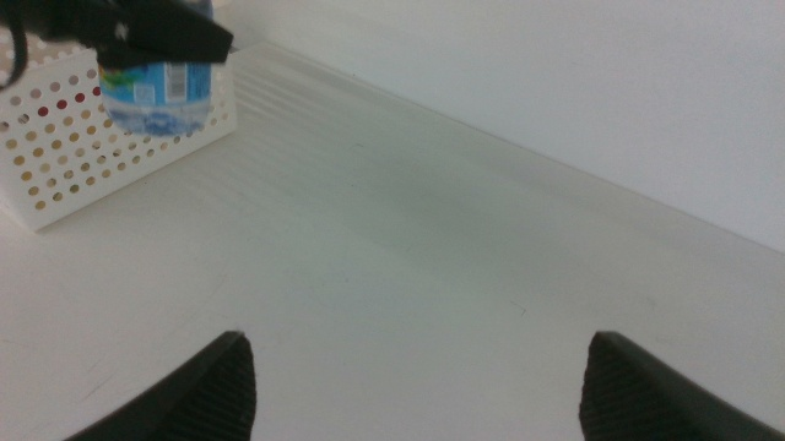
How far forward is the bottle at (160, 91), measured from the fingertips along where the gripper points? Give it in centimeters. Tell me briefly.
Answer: Estimated 21.8 centimeters.
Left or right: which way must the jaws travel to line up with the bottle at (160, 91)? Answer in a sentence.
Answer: The answer is left.
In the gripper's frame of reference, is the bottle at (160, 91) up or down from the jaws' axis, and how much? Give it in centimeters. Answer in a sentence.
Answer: Offset is 3.1 centimeters up.
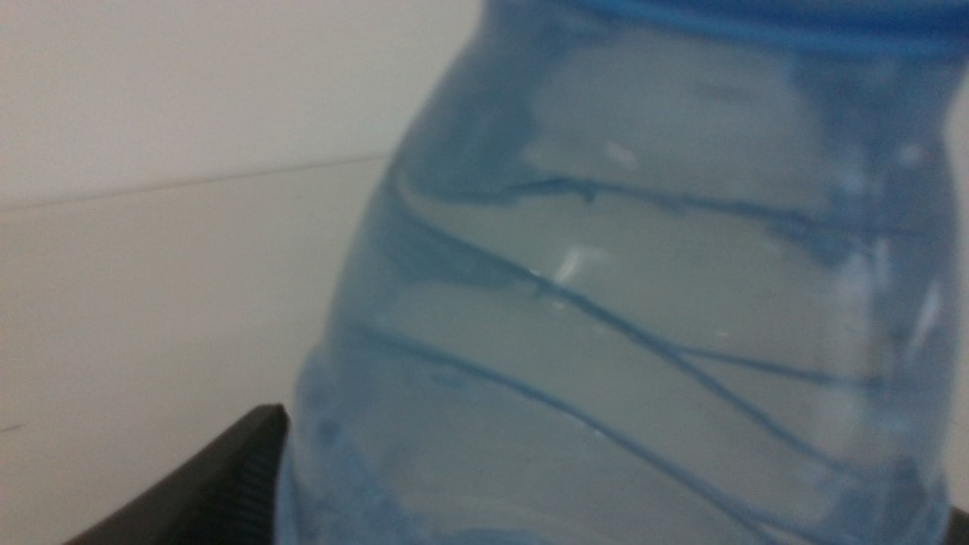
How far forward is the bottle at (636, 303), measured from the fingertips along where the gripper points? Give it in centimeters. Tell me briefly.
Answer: Estimated 14.2 centimeters.
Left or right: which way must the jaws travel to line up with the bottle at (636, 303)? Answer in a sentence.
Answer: The answer is right.
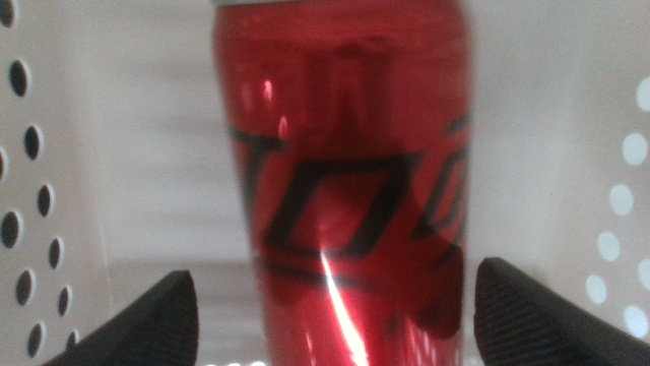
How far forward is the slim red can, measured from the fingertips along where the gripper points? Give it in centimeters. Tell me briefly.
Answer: Estimated 4.3 centimeters.
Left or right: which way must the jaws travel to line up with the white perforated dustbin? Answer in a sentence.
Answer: The answer is left.
